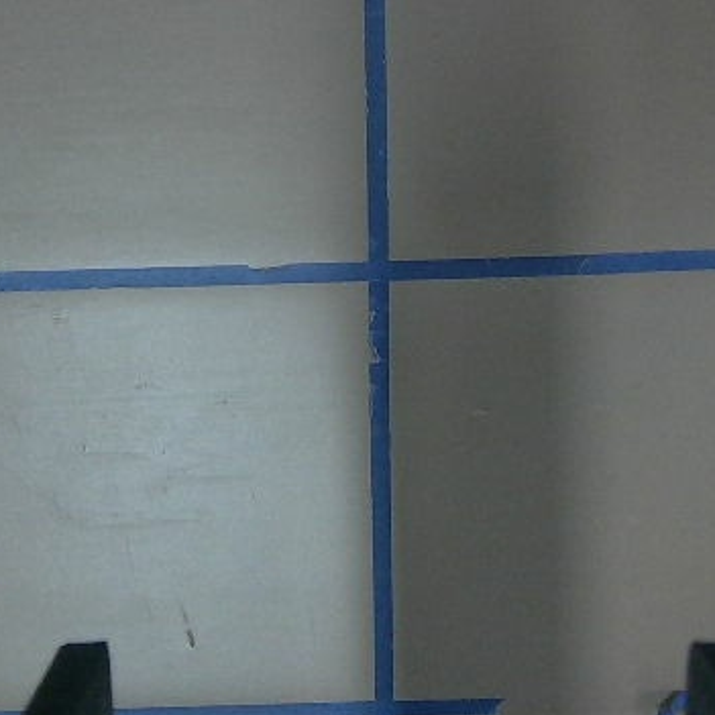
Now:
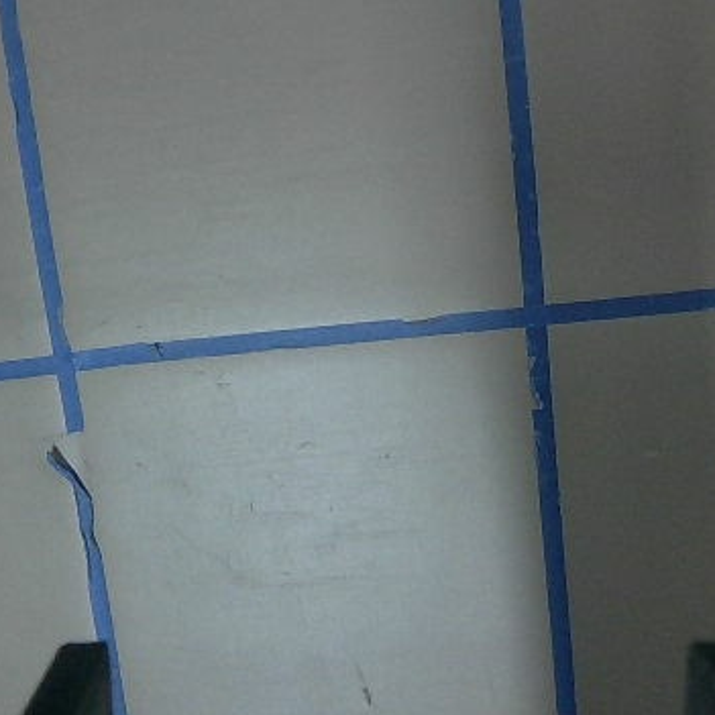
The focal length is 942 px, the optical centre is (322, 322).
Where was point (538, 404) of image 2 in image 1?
[376, 358]
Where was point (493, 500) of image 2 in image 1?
[327, 450]
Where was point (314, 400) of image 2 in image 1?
[154, 341]
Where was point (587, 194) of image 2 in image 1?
[436, 155]
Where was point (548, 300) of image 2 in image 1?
[392, 256]
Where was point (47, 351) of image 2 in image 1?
out of view
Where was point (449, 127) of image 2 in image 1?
[306, 75]
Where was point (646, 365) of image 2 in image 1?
[481, 327]
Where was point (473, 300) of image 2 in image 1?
[319, 251]
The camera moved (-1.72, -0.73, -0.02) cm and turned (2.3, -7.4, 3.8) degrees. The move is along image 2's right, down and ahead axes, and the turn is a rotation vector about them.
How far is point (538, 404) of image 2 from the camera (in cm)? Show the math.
In image 1: (376, 358)
Lens distortion: small
Without the rotation = (376, 358) rotated by (-2.3, 7.4, -3.8) degrees = (503, 389)
Disparity in x = 503 − 538 = -35 px
Pixels from centre = 503 − 322 = 181 px
Depth = (focal length × move right − pixels from centre × move ahead) / disparity = (942 × (-1.72) − 181 × (-0.02)) / (-35) = (-1620.24 − (-3.62)) / (-35) = -1616.62 / (-35) = 46.2 cm
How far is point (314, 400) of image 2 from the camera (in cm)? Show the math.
In image 1: (154, 341)
Lens distortion: small
Without the rotation = (154, 341) rotated by (-2.3, 7.4, -3.8) degrees = (280, 385)
Disparity in x = 280 − 314 = -34 px
Pixels from centre = 280 − 322 = -42 px
Depth = (focal length × move right − pixels from centre × move ahead) / disparity = (942 × (-1.72) − (-42) × (-0.02)) / (-34) = (-1620.24 − 0.84) / (-34) = -1621.08 / (-34) = 47.7 cm
